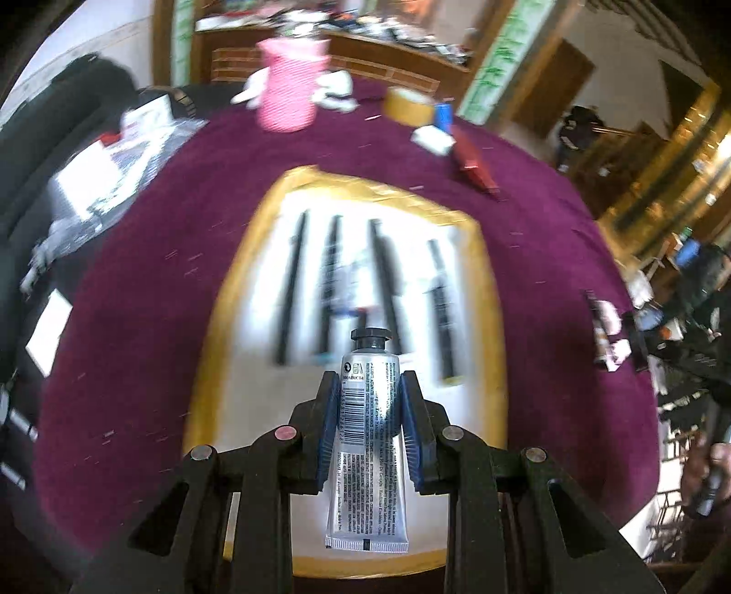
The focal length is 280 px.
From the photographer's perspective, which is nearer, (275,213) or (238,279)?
(238,279)

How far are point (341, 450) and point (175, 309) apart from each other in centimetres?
16.6

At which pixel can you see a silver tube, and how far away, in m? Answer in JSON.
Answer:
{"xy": [369, 439], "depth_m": 0.100}

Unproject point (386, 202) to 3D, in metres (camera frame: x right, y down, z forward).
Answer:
(0.018, -0.097, 0.243)

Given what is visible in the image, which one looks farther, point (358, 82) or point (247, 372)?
point (358, 82)

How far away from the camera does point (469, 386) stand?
20.1cm

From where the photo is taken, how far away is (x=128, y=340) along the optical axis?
6.05 inches

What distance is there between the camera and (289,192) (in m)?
0.221

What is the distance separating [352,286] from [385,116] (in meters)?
0.393

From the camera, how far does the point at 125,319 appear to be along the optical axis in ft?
0.522

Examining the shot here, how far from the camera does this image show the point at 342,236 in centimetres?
24.0

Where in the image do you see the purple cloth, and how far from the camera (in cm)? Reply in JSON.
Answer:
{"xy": [192, 256], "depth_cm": 20.1}

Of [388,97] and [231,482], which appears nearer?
[231,482]

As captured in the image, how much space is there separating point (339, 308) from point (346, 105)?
1.284 feet

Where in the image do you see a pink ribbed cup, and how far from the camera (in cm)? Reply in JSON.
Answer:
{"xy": [290, 85], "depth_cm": 25.6}

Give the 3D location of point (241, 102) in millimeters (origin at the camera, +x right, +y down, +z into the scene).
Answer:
(-208, -340, 335)

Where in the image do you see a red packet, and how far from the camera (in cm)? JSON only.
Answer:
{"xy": [471, 158], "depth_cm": 35.5}

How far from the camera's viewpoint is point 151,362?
0.507 ft

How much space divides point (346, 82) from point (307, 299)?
0.453 m

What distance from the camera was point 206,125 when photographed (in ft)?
0.952

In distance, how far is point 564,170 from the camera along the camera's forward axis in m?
2.382
